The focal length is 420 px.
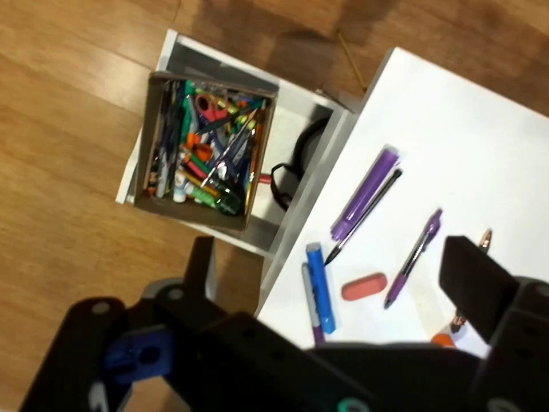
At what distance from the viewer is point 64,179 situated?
4.157 ft

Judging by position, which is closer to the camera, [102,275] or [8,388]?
[102,275]

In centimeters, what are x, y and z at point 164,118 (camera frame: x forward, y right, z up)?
(70.6, -18.8, 14.8)

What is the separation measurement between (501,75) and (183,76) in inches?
38.51

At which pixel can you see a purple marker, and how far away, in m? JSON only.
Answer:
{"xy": [366, 192], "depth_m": 0.488}

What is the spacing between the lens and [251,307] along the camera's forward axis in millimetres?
1395

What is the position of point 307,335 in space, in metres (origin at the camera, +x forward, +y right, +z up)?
(0.562, 0.044, -0.173)

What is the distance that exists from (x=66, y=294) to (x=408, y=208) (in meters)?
1.275

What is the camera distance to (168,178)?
2.413 ft

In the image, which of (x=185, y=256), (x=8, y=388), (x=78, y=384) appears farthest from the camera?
(x=8, y=388)

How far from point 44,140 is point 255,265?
0.754 m

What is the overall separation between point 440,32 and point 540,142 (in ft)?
2.758

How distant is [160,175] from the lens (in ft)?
2.407

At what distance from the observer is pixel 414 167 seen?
49.3 cm

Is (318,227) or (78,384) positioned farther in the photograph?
(318,227)

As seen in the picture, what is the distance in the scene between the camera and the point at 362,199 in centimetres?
49.1

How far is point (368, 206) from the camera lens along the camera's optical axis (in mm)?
503

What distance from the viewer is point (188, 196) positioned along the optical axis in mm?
759
